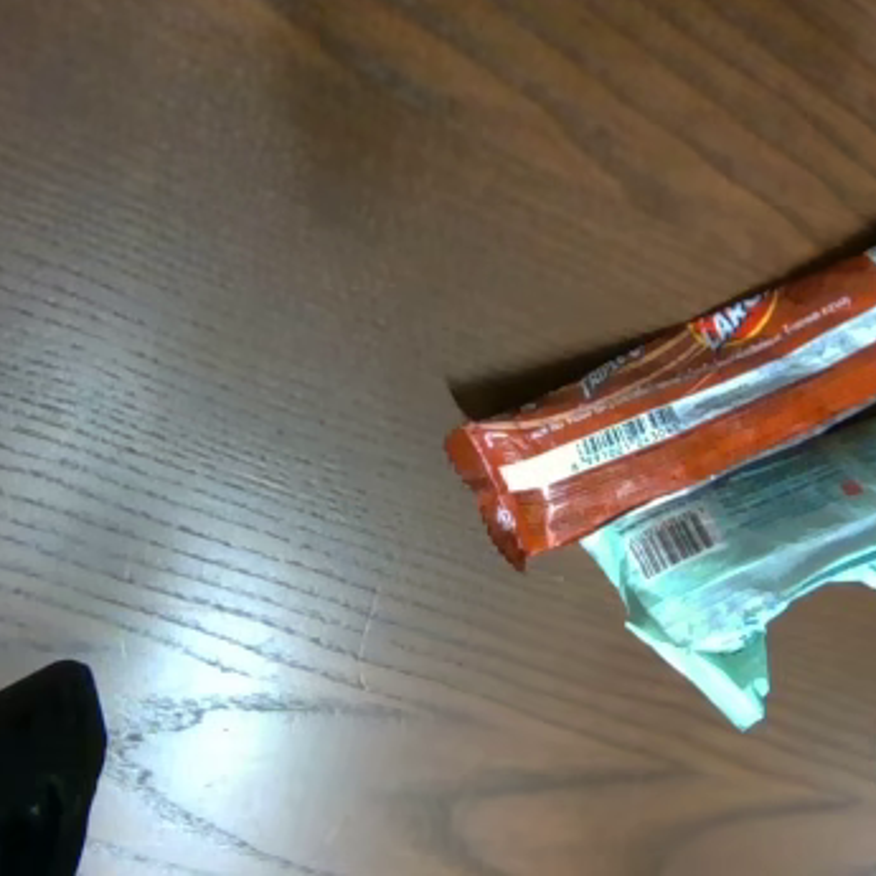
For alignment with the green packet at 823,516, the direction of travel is right.
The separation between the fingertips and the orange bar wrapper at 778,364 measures 7.0 in.
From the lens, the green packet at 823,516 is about 9.6 in away.
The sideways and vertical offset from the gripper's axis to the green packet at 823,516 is 3.9 in to the right and 2.4 in down.
